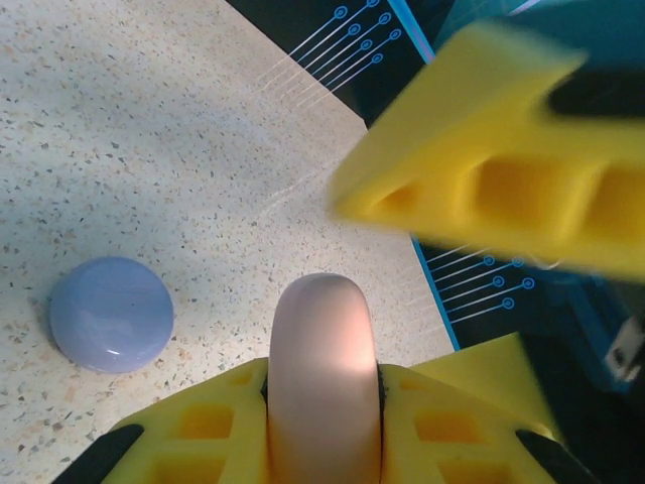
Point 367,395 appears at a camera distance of 6.6 centimetres.
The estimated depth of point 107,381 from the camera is 16.0 centimetres.
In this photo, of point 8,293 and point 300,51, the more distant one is point 300,51.
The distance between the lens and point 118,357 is 15.0 centimetres.
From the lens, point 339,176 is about 6.7 centimetres away.
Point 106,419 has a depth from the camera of 15.3 centimetres.
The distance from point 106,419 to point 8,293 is 6.1 centimetres.
